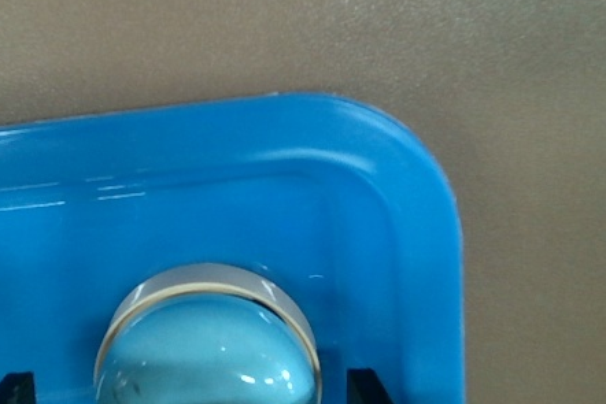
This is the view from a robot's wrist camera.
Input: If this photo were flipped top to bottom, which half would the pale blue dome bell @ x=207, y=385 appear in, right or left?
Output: left
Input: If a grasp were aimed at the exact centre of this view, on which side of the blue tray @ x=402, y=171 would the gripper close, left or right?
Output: left
